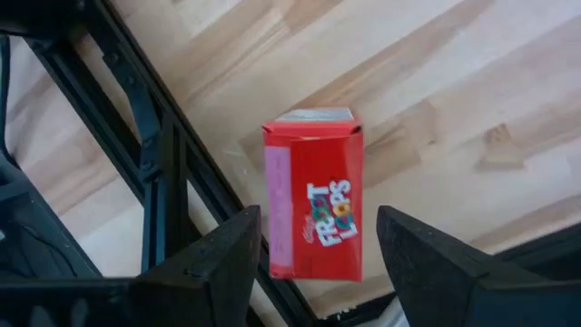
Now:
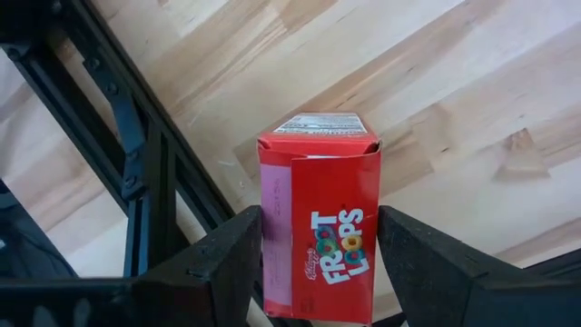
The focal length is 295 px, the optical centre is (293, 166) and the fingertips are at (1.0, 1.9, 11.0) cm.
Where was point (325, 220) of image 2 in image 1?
[318, 190]
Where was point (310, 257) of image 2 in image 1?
[307, 223]
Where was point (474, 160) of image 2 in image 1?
[457, 152]
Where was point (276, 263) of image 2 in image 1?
[279, 231]
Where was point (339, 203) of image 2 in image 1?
[329, 175]
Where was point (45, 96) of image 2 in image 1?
[66, 88]
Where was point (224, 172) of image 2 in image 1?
[230, 160]
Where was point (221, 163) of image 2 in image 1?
[228, 152]
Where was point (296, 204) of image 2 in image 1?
[294, 178]
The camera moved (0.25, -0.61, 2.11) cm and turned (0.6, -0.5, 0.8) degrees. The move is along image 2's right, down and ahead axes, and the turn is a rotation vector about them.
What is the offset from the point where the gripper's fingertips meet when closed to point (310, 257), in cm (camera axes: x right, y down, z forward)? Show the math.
In image 1: (307, 223)
Lens distortion: small
With the camera's turn undone = (307, 223) rotated by (-0.6, 0.5, -0.8) degrees = (310, 226)
Parallax in y = 226 − 257 = -31 px
Pixels from centre = 226 − 166 = 60 px
Depth = (focal length × move down − pixels from centre × move ahead) ÷ parallax = (295 × (-0.61) − 60 × 2.11) ÷ (-31) = (-179.95 − 126.6) ÷ (-31) = -306.55 ÷ (-31) = 9.9 cm
Right of the camera = (x − centre x) × depth ÷ focal length = (310 − 293) × 9.9 ÷ 295 = 0.6 cm
Down from the camera = (y − centre y) × depth ÷ focal length = (257 − 166) × 9.9 ÷ 295 = 3.1 cm
From the fingertips = (right, down, depth) − fingertips = (0.6, 3.1, 9.9) − (1.0, 1.9, 11.0) = (-0.4, 1.2, -1.1) cm
Would closing now pinch that exact spot? yes
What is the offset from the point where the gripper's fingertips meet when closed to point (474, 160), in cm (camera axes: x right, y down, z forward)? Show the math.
In image 1: (457, 152)
Lens distortion: small
With the camera's turn undone = (457, 152) rotated by (-0.6, 0.5, -0.8) degrees = (460, 153)
Parallax in x = 460 − 474 = -14 px
Pixels from centre = 460 − 293 = 167 px
Depth = (focal length × move right − pixels from centre × move ahead) ÷ parallax = (295 × 0.25 − 167 × 2.11) ÷ (-14) = (73.75 − 352.37) ÷ (-14) = -278.62 ÷ (-14) = 19.9 cm
Right of the camera ≈ 12.4 cm
Down from the camera ≈ -0.4 cm
From the fingertips = (right, down, depth) − fingertips = (12.4, -0.4, 19.9) − (1.0, 1.9, 11.0) = (11.4, -2.3, 8.9) cm
Would closing now pinch that exact spot? no
